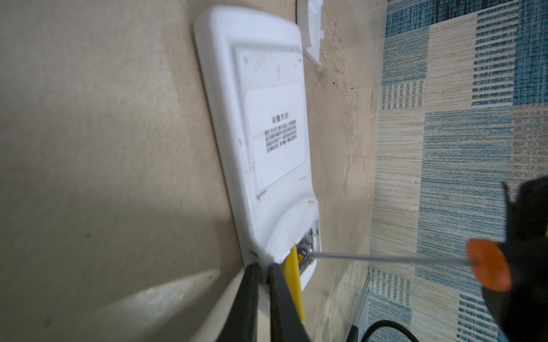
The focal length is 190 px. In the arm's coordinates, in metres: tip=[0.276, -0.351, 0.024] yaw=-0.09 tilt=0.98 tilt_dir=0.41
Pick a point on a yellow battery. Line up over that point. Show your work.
Yellow battery: pixel (291, 275)
Spot straight below the gripper: (241, 266)
Gap right in the image ≈ 0.011 m
Gap up in the image ≈ -0.002 m
Image right, in the arm's axes = (cos(yaw), sin(yaw)) = (cos(-0.09), sin(-0.09)) = (0.996, -0.090)
Image up, in the arm's axes = (-sin(yaw), cos(yaw)) = (0.090, 0.996)
Move = gap right × image right + gap up × image up = 0.011 × (0.996, -0.090) + (-0.002) × (0.090, 0.996) = (0.011, -0.003) m
Target = tip + move = (0.276, -0.351) + (0.011, -0.003) = (0.287, -0.354) m
Length of the move = √(0.011² + (-0.003)²) = 0.011 m
Already lined up (within 0.02 m)? 0.011 < 0.02, so yes
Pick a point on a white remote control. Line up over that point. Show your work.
White remote control: pixel (267, 133)
Spot straight below the gripper: (241, 266)
Gap right in the image ≈ -0.003 m
Gap up in the image ≈ 0.065 m
Image right, in the arm's axes = (cos(yaw), sin(yaw)) = (cos(-0.09), sin(-0.09)) = (0.996, -0.090)
Image up, in the arm's axes = (-sin(yaw), cos(yaw)) = (0.090, 0.996)
Move = gap right × image right + gap up × image up = -0.003 × (0.996, -0.090) + 0.065 × (0.090, 0.996) = (0.003, 0.065) m
Target = tip + move = (0.276, -0.351) + (0.003, 0.065) = (0.279, -0.286) m
Length of the move = √(0.003² + 0.065²) = 0.065 m
Already lined up (within 0.02 m)? 0.065 ≥ 0.02, so no
